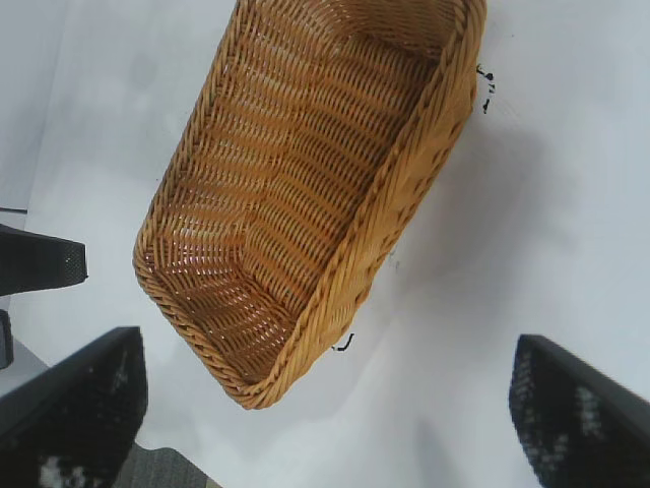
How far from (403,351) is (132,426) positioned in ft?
0.847

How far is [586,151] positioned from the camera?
30.2 cm

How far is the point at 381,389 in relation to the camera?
0.358 metres

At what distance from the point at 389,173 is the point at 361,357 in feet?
0.494

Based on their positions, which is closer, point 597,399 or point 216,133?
point 597,399

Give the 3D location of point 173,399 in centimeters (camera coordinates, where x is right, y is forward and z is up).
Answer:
(-14.3, 48.3, -15.3)

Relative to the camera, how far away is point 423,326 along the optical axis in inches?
13.61

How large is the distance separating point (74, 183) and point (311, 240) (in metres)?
0.365

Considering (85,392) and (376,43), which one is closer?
(85,392)

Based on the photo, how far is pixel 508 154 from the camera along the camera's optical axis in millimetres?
327

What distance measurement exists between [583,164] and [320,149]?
187 mm

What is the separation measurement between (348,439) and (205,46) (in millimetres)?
382

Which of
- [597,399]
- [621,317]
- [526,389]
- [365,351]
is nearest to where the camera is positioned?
[597,399]

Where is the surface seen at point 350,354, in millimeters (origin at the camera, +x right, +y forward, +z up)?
(16, 375, -88)

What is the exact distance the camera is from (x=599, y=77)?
0.994 ft

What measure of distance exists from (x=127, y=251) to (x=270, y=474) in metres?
0.273

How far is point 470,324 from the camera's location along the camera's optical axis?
1.075 feet

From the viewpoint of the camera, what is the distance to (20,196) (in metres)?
0.673

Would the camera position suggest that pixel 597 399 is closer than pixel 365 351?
Yes

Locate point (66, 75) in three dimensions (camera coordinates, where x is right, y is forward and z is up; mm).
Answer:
(-329, 662, 198)

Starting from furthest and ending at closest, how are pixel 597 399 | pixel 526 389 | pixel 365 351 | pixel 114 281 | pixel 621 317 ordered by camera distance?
pixel 114 281
pixel 365 351
pixel 621 317
pixel 526 389
pixel 597 399

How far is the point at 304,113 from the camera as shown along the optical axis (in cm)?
41.8

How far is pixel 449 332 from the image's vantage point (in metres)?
0.335
